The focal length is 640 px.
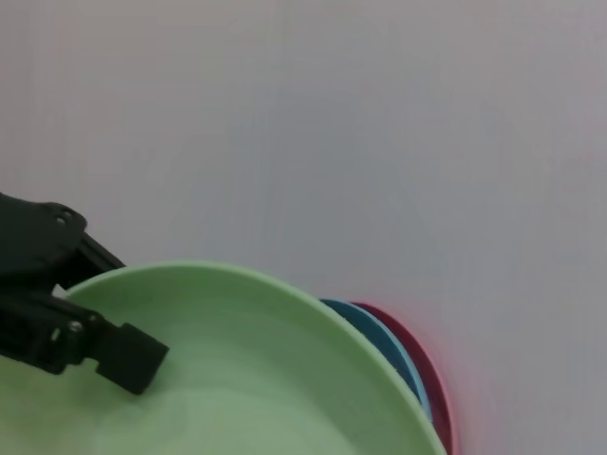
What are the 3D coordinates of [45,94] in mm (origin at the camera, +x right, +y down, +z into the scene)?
(-292, -150, 738)

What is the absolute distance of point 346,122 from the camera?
1.645 feet

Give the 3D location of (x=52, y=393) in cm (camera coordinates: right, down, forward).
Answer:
(-10.9, 7.2, 28.2)

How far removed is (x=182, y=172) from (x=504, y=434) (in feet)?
1.21

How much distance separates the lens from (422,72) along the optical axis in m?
0.45

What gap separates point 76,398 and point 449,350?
26.8 cm

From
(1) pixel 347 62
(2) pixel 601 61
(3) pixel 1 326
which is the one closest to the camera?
(3) pixel 1 326

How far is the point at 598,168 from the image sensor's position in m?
0.38

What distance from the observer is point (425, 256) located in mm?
465

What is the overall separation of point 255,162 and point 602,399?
1.065 feet

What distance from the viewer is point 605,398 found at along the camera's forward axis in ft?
1.27

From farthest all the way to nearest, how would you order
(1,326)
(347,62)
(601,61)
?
(347,62)
(601,61)
(1,326)

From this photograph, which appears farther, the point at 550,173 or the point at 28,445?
the point at 550,173

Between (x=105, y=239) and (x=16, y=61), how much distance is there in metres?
0.26

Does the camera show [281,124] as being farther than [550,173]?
Yes

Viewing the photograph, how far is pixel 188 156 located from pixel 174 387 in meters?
0.37

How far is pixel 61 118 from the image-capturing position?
0.72 metres

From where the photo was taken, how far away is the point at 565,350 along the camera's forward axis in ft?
1.32

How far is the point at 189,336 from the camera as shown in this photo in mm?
277

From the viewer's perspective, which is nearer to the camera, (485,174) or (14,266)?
(14,266)

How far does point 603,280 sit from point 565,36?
0.14m

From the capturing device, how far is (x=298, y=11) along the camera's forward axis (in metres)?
0.51

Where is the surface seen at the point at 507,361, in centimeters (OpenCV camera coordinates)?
(13.4, 8.9, 43.0)
